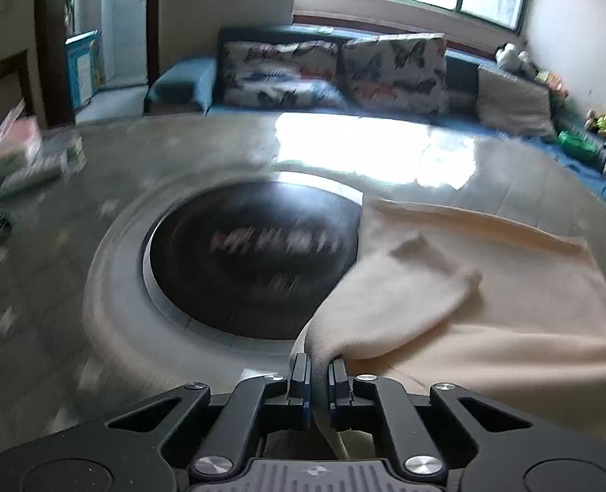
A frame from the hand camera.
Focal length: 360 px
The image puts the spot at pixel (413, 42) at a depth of 174 centimeters.
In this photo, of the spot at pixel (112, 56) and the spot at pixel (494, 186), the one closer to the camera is the spot at pixel (494, 186).
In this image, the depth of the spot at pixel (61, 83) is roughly 191 centimeters.
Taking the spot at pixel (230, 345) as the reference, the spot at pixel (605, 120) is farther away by 139 centimeters.
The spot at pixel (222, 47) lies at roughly 172 centimeters from the camera.
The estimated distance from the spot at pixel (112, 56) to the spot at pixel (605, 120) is 476 centimeters.
